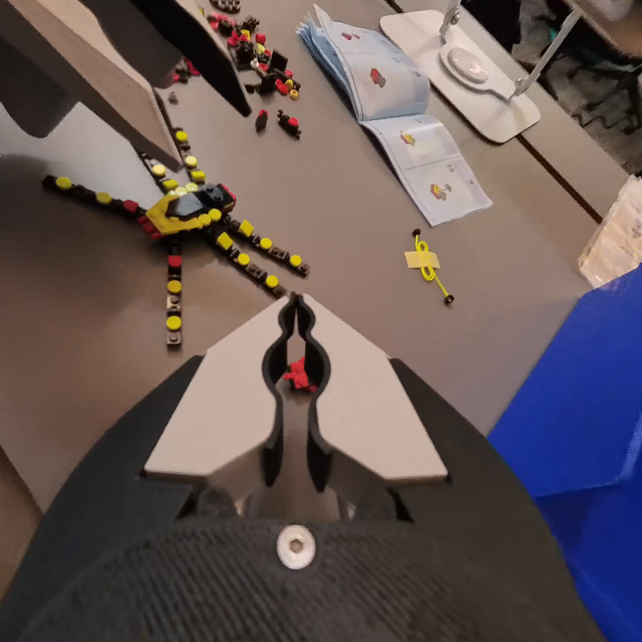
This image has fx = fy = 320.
<question>If I'm looking through this camera, how far away is the open instruction booklet at [404, 119] (millimetres)? A rough figure will do.</question>
<answer>About 356 mm.</answer>
<question>Which is nearer to us in this shot, the surface at [243, 290] or the surface at [70, 483]?</question>
<answer>the surface at [70, 483]</answer>
<question>From where this photo was taken, how far away is the surface at [327, 362] (millimetres)? A rough figure will do.</question>
<answer>It's 95 mm away.</answer>
<question>If I'm looking through this camera, how far away is the surface at [467, 247] (millimetres)? A rough figure will do.</question>
<answer>It's roughly 320 mm from the lens.</answer>
<question>Figure out whether the surface at [533, 471] or the surface at [603, 363] is nearer the camera.</question>
<answer>The surface at [533, 471] is closest.</answer>
<question>The surface at [88, 475] — depth (millimetres)? A rough figure will do.</question>
<answer>Looks like 60 mm.</answer>
